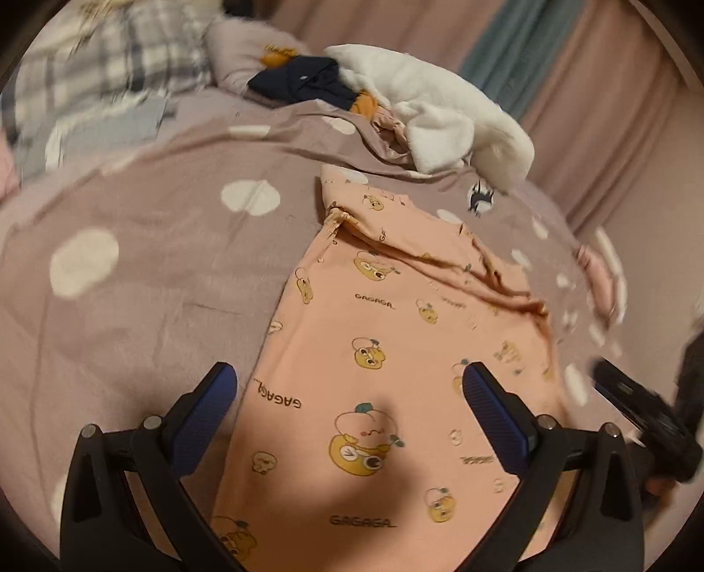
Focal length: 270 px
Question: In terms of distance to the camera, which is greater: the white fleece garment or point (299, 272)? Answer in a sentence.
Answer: Given the white fleece garment and point (299, 272), the farther one from the lens is the white fleece garment.

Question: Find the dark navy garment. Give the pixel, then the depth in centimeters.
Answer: (304, 82), 44.3 cm

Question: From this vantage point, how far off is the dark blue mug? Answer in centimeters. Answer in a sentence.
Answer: I can't tell, because I don't see any dark blue mug.

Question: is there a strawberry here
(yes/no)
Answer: no

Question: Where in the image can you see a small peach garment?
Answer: (374, 374)

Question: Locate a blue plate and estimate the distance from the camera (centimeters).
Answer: I can't answer that: there isn't a blue plate in the photo.

